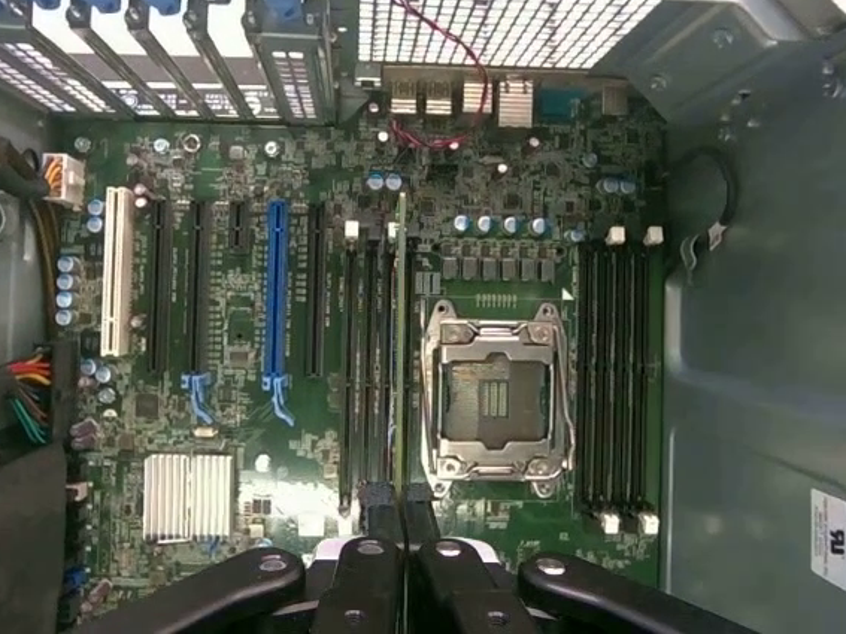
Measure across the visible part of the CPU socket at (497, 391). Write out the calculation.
Actual size ≈ 8.3 cm
Endpoints: (497, 321), (497, 479)
Size in the image = 479 − 321 = 158 px
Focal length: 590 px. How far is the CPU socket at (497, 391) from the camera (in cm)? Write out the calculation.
Distance = focal length × actual size / size in the image = 590 × 8.3 / 158 = 31.0 cm
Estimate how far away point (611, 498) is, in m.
0.310
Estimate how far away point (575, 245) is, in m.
0.316
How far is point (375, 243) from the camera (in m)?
0.303
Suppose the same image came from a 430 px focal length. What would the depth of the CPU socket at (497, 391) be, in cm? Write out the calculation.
Distance = focal length × actual size / size in the image = 430 × 8.3 / 158 = 22.6 cm
